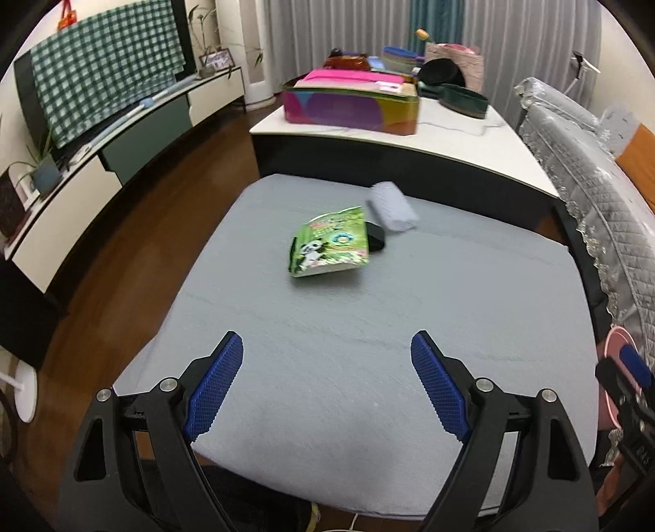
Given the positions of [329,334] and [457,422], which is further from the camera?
[329,334]

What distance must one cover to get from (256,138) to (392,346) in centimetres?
41.5

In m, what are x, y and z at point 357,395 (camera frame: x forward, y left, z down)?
(0.241, -0.031, 0.135)

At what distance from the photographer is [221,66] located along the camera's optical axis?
1.152 metres

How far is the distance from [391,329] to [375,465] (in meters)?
0.158

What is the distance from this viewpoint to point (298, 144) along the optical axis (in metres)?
0.404

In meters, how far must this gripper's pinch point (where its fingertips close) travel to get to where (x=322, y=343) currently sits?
0.156

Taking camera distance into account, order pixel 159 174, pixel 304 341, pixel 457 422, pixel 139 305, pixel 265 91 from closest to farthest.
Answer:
pixel 457 422 < pixel 304 341 < pixel 139 305 < pixel 159 174 < pixel 265 91

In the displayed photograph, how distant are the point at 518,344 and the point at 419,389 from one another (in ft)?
0.529

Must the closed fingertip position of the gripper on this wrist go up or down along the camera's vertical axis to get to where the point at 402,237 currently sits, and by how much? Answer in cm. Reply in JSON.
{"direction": "up", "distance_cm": 7.9}

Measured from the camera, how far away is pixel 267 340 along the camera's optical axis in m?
0.279

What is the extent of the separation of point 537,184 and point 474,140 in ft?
0.498

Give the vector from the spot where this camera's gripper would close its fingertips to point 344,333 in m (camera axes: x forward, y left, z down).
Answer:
(0.154, -0.019, 0.041)

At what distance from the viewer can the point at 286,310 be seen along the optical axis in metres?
0.302

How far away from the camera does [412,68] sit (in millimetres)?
603

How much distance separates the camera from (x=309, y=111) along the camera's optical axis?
0.382m

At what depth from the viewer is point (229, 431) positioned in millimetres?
214

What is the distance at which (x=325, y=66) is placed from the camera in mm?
422

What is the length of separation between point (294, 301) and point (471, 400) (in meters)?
0.260

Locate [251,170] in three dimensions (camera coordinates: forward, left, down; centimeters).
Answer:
(111.1, 36.8, -46.5)

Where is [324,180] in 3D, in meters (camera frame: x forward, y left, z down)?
(0.450, 0.008, -0.161)

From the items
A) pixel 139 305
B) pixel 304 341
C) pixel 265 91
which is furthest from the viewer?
pixel 265 91

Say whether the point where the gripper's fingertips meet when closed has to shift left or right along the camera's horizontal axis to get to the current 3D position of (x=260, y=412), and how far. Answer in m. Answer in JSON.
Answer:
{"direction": "left", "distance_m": 0.072}

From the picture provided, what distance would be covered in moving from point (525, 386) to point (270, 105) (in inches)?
85.77

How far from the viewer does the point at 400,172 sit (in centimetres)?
39.1

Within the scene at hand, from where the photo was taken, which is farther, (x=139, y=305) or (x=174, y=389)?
(x=139, y=305)

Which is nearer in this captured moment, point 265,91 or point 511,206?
point 511,206
